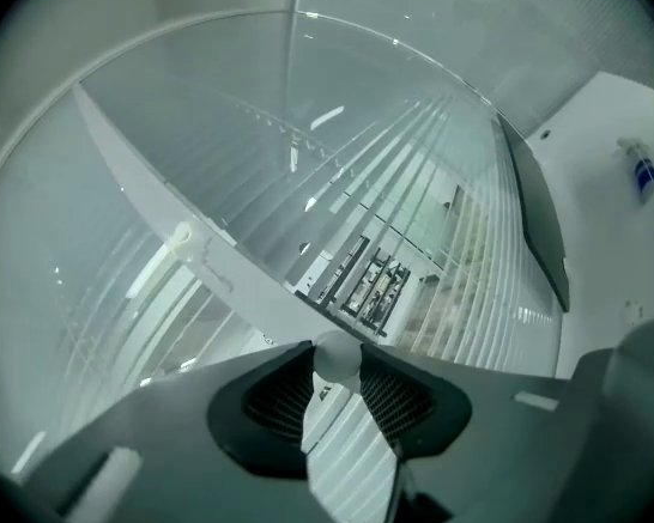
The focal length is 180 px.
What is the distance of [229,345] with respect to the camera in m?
0.110

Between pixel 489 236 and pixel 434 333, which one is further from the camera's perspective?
pixel 489 236

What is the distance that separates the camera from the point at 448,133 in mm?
283

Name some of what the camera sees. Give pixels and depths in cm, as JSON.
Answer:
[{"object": "white blind wand", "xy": [337, 358], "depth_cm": 9.9}]

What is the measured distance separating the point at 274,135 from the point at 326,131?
0.067 meters

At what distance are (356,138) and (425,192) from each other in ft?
0.384

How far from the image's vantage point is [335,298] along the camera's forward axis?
0.141 metres

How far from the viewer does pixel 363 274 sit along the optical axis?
0.154 m

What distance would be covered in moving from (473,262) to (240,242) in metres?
0.257

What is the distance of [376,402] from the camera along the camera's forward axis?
7.5cm

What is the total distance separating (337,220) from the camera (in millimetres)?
166

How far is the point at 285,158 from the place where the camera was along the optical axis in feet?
0.588

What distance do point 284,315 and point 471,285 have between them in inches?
8.00

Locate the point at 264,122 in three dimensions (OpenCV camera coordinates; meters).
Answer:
(-0.083, -0.178, 0.191)

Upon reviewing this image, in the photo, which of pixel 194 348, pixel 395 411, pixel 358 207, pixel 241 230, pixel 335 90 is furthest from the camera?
pixel 335 90

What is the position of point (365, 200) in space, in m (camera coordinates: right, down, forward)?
(0.041, -0.065, 0.183)

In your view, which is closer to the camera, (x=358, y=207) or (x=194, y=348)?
(x=194, y=348)

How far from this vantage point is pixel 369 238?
0.167 m
